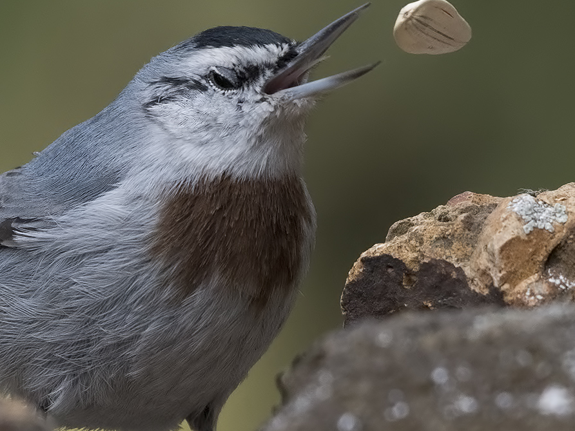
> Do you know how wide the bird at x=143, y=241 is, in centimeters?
~4.9 centimeters
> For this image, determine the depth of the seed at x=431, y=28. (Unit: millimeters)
~232 millimeters
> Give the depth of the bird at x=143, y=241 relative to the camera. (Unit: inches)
~9.2 inches
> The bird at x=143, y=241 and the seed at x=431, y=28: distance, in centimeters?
~5.7 centimeters
